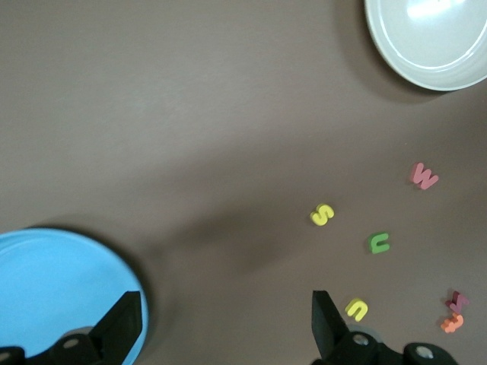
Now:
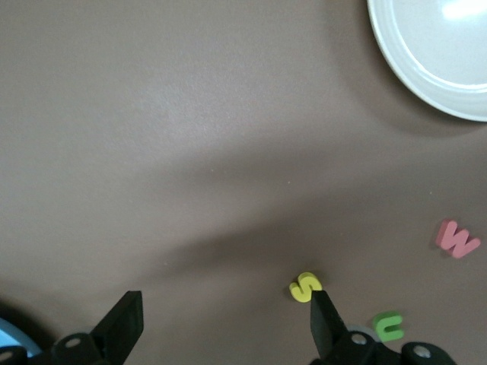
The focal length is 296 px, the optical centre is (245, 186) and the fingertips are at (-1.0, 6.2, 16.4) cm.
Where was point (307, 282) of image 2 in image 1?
[323, 209]
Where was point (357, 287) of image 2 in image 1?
[357, 213]
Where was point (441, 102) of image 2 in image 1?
[414, 78]
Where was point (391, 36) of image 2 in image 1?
[379, 32]
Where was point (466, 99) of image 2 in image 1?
[430, 76]
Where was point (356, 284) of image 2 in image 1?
[357, 212]
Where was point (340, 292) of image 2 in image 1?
[346, 218]
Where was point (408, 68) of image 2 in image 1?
[391, 55]
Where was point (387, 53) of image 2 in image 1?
[377, 44]
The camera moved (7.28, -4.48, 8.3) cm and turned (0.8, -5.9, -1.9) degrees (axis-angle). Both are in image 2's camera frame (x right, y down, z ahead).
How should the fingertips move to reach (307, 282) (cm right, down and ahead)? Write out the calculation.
Match in image 1: (323, 209)
Lens distortion: small
Without the rotation = (323, 209) rotated by (-0.8, 5.9, 1.9) degrees = (356, 217)
Shift in y = 217 - 282 = -65 px
Pixels from centre = 217 - 186 = 31 px
Depth = (focal length * move down - pixels from centre * move ahead) / shift = (296 * (-4.48) - 31 * 8.3) / (-65) = (-1326.08 - 257.3) / (-65) = -1583.38 / (-65) = 24.4 cm
Right of the camera = (x - centre x) * depth / focal length = (307 - 245) * 24.4 / 296 = 5.1 cm
Down from the camera = (y - centre y) * depth / focal length = (282 - 186) * 24.4 / 296 = 7.9 cm
Offset = (right, down, depth) - fingertips = (5.1, 7.9, 24.4) - (-1.0, 6.2, 16.4) = (6.1, 1.7, 8.0) cm
Between the fingers? no
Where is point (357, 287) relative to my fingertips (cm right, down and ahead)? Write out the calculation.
Match in image 1: (357, 213)
Lens distortion: small
Without the rotation = (357, 213) rotated by (-0.8, 5.9, 1.9) degrees = (392, 223)
Shift in y = 223 - 287 = -64 px
Pixels from centre = 223 - 186 = 37 px
Depth = (focal length * move down - pixels from centre * move ahead) / shift = (296 * (-4.48) - 37 * 8.3) / (-64) = (-1326.08 - 307.1) / (-64) = -1633.18 / (-64) = 25.5 cm
Right of the camera = (x - centre x) * depth / focal length = (357 - 245) * 25.5 / 296 = 9.6 cm
Down from the camera = (y - centre y) * depth / focal length = (287 - 186) * 25.5 / 296 = 8.7 cm
Offset = (right, down, depth) - fingertips = (9.6, 8.7, 25.5) - (-1.0, 6.2, 16.4) = (10.6, 2.5, 9.1) cm
Between the fingers? no
